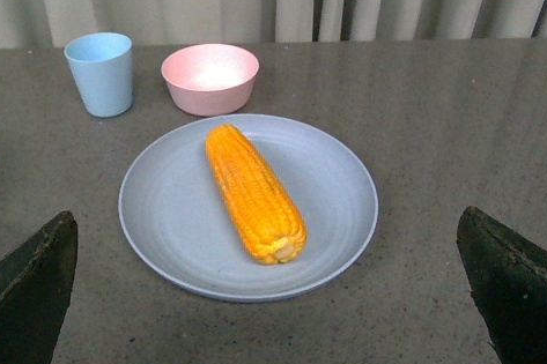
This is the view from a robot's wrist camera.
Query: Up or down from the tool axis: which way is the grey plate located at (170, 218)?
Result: Go down.
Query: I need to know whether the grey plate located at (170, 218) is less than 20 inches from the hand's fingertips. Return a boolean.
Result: True
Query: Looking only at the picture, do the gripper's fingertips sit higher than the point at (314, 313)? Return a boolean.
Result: True.
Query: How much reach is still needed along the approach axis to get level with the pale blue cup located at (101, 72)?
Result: Roughly 39.0 centimetres.
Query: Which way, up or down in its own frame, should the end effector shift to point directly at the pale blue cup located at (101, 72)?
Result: Move down.
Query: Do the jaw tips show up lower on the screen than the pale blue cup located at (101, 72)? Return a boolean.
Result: True.
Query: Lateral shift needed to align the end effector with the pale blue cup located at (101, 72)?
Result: Roughly 15.0 centimetres to the left.
